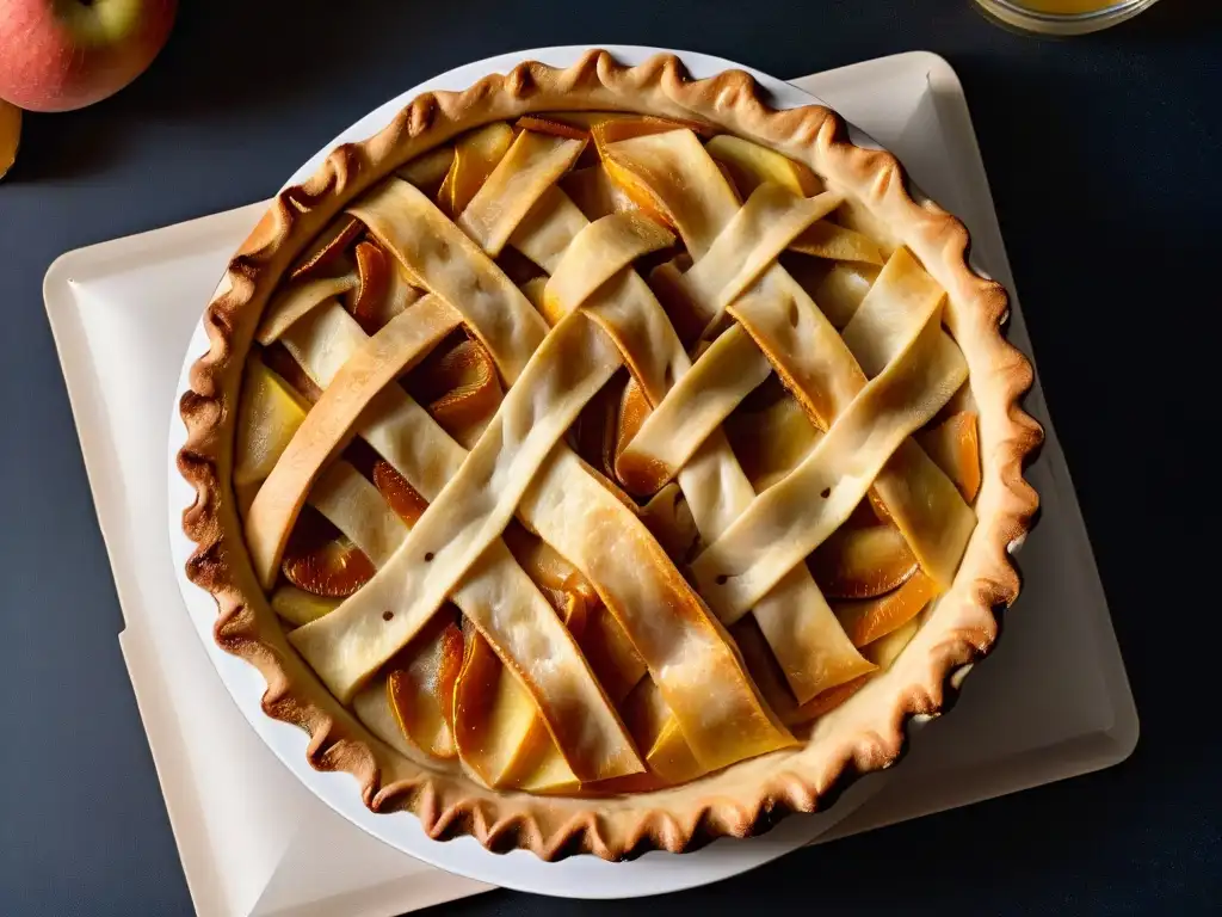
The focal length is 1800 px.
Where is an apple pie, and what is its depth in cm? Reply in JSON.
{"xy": [606, 461], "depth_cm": 54.0}
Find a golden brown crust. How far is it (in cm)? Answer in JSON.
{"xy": [747, 779], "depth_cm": 53.1}
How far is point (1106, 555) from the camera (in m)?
0.63
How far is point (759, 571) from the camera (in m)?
0.52
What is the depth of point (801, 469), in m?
0.52
